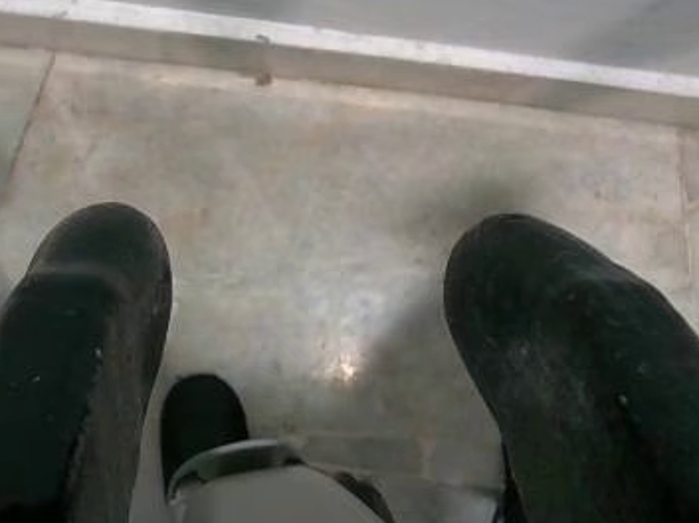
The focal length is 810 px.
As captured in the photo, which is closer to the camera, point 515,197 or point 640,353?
point 640,353

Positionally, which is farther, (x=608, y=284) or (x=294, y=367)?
(x=294, y=367)

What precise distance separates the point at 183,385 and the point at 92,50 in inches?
11.12

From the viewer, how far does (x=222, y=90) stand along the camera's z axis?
67.1 centimetres

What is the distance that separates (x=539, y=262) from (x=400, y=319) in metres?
0.610

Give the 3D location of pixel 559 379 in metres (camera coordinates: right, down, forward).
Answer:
(0.019, 0.011, 0.080)

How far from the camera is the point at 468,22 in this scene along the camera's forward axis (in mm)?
544

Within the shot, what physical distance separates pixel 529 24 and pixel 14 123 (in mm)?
405

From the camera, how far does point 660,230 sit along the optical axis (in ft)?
2.478

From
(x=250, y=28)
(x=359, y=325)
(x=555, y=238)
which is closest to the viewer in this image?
(x=555, y=238)

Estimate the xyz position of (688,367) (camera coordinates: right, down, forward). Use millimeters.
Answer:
(27, 8, 70)

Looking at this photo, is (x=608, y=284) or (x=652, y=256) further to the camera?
(x=652, y=256)

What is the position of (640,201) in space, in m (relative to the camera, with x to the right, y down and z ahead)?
(0.258, -0.056, 0.752)

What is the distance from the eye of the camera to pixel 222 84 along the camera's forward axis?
0.671 m

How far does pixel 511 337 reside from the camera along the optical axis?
0.090m

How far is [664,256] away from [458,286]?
0.703 meters

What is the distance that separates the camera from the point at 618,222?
0.746 meters

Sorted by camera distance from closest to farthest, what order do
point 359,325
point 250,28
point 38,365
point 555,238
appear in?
point 38,365
point 555,238
point 250,28
point 359,325

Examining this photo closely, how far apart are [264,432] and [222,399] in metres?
0.049

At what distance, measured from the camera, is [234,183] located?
2.203 ft

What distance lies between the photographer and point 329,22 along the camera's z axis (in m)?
0.557

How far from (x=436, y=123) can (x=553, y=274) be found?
2.090 ft

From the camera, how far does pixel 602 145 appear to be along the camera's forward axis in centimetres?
74.4
